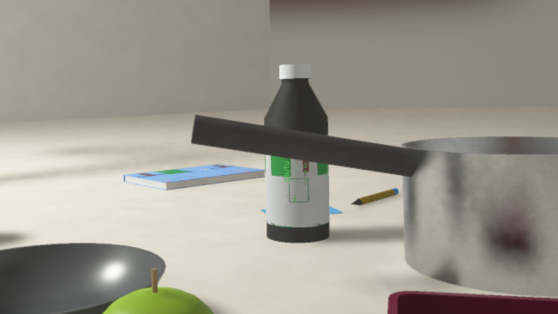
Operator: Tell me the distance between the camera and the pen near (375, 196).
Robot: approx. 78.4 cm
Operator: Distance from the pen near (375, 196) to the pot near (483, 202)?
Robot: approx. 36.1 cm
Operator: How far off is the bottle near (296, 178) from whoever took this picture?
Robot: approx. 56.7 cm
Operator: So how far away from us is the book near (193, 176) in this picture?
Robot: approx. 97.2 cm
